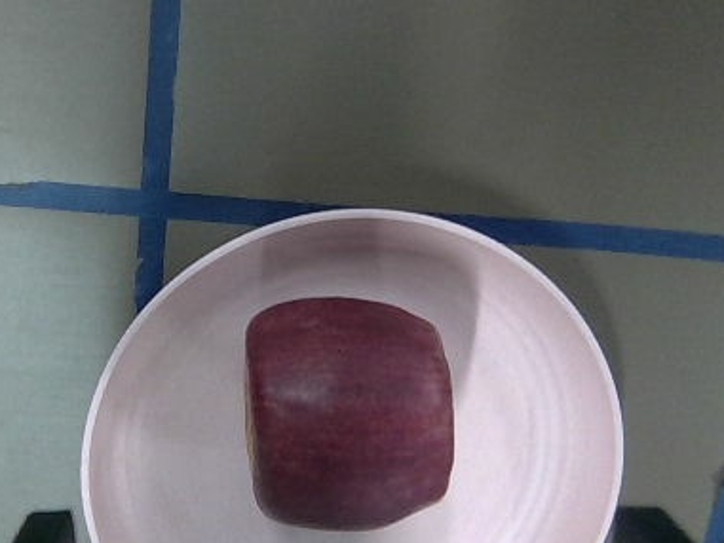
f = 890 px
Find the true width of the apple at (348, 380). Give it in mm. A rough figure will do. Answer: 62 millimeters
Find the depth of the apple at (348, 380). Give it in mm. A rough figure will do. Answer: 262 millimeters
